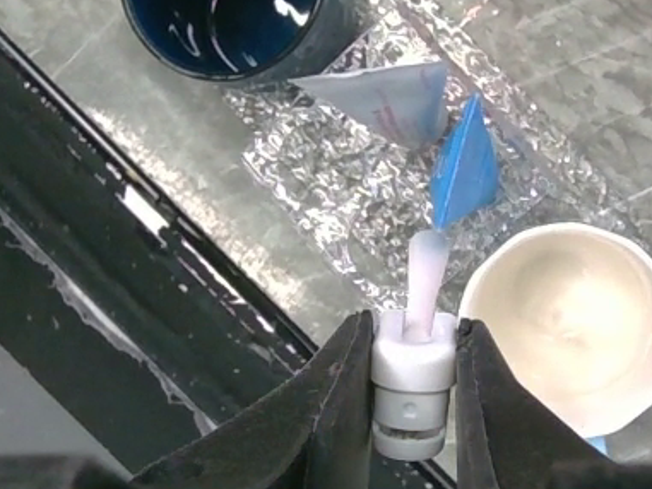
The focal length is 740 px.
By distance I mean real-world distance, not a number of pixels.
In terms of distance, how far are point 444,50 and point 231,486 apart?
344 millimetres

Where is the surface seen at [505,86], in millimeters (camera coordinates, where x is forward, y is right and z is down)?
(378, 94, -83)

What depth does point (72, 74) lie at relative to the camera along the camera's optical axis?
432mm

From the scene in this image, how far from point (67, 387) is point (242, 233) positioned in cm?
13.1

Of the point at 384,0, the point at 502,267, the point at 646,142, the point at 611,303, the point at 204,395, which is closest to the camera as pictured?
the point at 502,267

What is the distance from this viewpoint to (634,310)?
0.292m

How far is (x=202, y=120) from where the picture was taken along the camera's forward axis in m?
0.417

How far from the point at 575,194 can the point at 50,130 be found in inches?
11.36

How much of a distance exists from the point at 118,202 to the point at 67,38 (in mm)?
94

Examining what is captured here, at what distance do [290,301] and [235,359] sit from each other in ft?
0.146

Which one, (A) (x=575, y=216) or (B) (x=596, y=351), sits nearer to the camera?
(B) (x=596, y=351)

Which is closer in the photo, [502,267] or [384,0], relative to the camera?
[502,267]

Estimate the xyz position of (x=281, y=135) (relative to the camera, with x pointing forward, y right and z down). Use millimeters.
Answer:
(321, -17, -46)

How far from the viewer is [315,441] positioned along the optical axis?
8.4cm

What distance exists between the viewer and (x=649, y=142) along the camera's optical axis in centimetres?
36.3

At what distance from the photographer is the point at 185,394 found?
425 millimetres

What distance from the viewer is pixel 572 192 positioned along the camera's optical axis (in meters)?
0.372

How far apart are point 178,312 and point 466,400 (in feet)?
1.123

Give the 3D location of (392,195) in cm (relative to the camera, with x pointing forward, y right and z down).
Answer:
(31.7, 2.9, -2.1)

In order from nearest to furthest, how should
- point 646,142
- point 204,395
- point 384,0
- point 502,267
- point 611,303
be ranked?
point 502,267 < point 611,303 < point 646,142 < point 384,0 < point 204,395

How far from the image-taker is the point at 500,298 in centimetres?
29.8

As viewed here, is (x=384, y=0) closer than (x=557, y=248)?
No

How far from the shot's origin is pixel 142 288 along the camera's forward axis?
0.429 m
